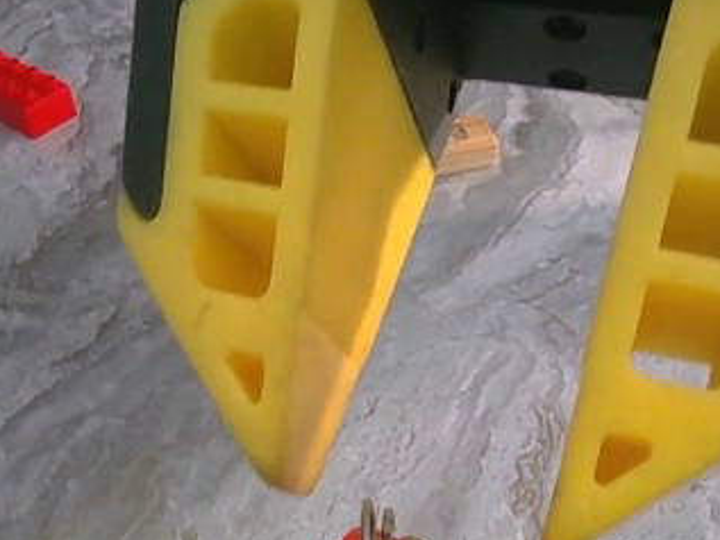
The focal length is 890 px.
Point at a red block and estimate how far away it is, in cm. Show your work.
Position in the image: (7, 89)
Endpoints: (3, 123), (31, 66)
Size in the image = √((31 − 3)² + (123 − 66)²) = 64 px
True size ≈ 3.5 cm
Distance = focal length × true size / size in the image = 890 × 3.5 / 64 = 48.7 cm
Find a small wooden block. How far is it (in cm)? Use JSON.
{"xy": [471, 150], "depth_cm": 45.1}
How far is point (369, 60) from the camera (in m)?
0.109
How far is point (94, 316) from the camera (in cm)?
38.9
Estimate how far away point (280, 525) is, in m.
0.315
